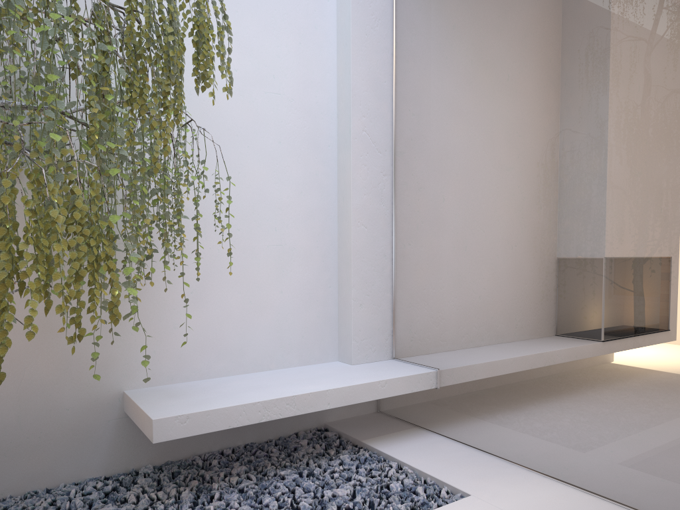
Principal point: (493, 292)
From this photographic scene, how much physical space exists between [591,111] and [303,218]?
1893 mm

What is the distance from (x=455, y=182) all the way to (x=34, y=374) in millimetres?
2197

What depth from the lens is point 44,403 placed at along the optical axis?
2610mm

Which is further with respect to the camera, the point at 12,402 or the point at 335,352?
the point at 335,352

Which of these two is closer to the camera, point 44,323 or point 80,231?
point 80,231

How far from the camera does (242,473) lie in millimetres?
2819

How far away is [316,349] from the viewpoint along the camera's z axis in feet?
11.5

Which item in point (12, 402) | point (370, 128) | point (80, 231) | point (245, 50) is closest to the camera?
point (80, 231)

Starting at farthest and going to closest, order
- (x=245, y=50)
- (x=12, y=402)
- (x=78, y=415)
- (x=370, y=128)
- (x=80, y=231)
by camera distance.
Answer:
(x=370, y=128) → (x=245, y=50) → (x=78, y=415) → (x=12, y=402) → (x=80, y=231)

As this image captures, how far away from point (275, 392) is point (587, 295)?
159cm

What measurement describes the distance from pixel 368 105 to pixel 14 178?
7.63 feet

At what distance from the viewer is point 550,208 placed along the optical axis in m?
2.58

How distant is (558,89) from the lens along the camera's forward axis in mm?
2528

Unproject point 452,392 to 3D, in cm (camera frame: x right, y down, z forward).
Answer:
(-24, 57, 319)

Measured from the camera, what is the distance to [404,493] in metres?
2.56

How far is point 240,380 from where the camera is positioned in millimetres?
3056

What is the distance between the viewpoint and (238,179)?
313cm

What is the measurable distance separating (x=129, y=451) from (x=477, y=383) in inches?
70.9

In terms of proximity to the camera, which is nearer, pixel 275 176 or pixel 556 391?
pixel 556 391

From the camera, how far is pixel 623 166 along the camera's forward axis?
2.28 m

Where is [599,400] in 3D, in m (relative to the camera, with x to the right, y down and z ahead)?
(0.45, 0.46, 2.41)

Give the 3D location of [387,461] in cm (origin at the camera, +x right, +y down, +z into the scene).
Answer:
(-57, 90, 297)

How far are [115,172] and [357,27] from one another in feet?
7.08
